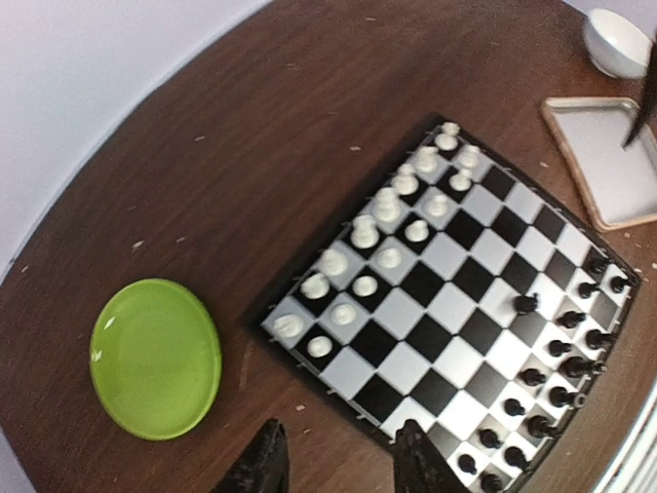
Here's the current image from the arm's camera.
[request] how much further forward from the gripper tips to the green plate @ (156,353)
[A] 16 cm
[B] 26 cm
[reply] A
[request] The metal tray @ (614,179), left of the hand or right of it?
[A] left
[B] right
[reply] B
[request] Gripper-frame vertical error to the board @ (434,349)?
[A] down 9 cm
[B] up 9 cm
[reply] A
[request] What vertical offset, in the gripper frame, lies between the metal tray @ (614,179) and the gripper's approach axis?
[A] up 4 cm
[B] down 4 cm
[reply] A
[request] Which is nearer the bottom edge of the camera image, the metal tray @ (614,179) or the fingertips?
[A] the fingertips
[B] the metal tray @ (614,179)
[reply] A
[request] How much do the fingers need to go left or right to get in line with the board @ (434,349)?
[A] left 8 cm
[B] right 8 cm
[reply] B
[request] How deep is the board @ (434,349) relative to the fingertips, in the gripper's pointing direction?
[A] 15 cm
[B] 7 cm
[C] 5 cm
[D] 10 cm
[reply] A
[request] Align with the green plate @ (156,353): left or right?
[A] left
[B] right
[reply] A
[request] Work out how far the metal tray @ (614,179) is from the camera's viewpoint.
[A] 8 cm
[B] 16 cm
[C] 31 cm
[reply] C
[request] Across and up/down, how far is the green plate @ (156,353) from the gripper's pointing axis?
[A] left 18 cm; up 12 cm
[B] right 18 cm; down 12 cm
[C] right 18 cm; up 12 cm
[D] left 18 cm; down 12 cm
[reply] D
